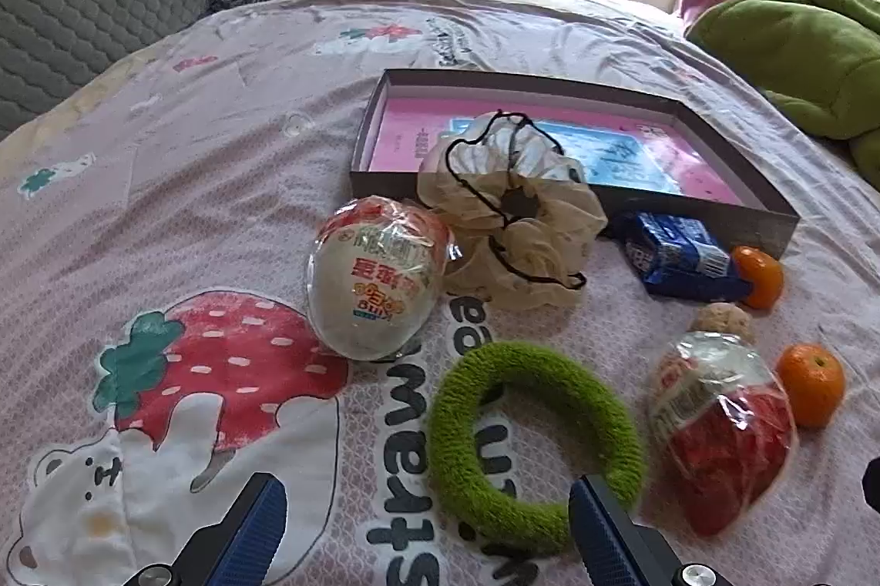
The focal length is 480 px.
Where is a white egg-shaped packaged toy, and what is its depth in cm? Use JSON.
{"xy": [374, 286], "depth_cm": 16.5}
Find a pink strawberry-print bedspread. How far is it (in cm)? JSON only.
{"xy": [55, 229], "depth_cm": 24.9}
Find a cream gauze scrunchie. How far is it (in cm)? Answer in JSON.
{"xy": [513, 213], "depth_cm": 21.3}
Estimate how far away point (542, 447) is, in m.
0.17
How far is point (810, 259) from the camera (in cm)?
26.9
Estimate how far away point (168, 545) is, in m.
0.14
